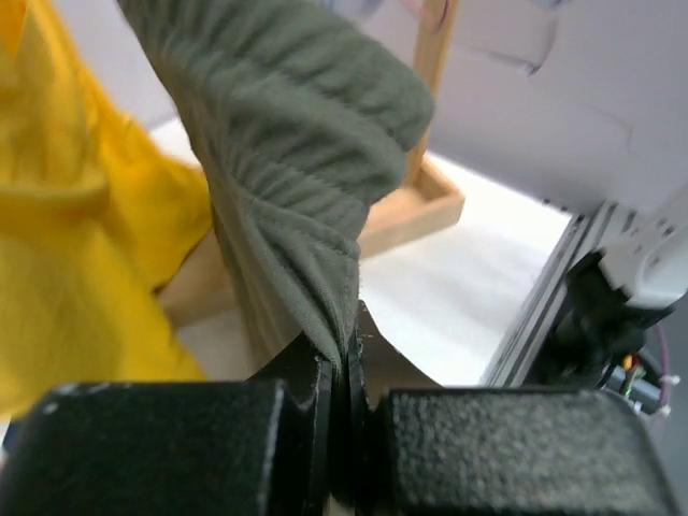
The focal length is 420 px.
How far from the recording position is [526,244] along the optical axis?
623 mm

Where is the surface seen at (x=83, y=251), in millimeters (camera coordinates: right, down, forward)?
(-261, -8, 412)

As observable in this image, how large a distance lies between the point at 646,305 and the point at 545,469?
43.1cm

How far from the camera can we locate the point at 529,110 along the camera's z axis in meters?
0.680

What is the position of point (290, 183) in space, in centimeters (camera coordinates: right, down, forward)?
(-1.6, -2.2, 12.2)

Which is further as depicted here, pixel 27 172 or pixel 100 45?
pixel 100 45

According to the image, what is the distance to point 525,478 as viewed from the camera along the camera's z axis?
0.030 metres

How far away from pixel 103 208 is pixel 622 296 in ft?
1.772

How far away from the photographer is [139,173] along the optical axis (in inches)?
23.09

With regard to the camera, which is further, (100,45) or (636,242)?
(100,45)

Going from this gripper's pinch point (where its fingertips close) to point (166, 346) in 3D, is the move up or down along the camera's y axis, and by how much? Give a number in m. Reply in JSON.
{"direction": "down", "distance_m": 0.080}

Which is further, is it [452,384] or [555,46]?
[555,46]

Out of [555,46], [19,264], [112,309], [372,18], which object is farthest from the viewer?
[372,18]

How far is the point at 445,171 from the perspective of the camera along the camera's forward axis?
2.394ft

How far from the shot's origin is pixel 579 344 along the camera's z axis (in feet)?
1.463

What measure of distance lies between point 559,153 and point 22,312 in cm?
74.1

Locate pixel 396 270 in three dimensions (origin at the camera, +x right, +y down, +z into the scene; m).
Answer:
(0.069, 0.015, 0.584)

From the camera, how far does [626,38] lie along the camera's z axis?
544 mm

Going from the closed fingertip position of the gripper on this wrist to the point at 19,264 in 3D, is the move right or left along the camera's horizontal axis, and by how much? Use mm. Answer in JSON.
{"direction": "left", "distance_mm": 266}

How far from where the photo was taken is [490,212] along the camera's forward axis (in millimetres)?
665

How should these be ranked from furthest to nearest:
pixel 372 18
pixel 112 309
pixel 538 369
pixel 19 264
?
pixel 372 18 → pixel 538 369 → pixel 112 309 → pixel 19 264

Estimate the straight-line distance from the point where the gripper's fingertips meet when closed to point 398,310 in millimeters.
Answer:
400

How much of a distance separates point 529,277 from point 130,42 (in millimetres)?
720

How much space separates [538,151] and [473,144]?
4.61 inches

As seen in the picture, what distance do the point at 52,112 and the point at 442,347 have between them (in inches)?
19.65

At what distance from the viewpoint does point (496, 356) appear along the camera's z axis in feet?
1.633

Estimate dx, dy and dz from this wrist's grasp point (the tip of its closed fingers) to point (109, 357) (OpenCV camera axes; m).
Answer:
(-0.227, 0.078, 0.253)
